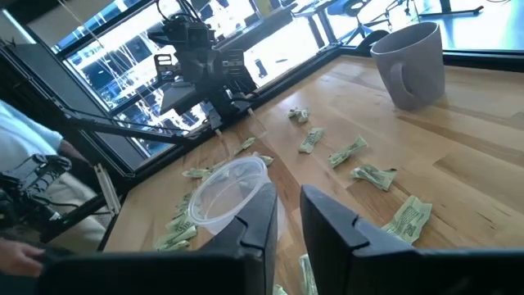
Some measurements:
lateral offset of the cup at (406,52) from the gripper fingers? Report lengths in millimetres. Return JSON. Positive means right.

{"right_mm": 169}

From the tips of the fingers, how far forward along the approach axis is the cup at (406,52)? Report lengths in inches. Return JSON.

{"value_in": 10.4}

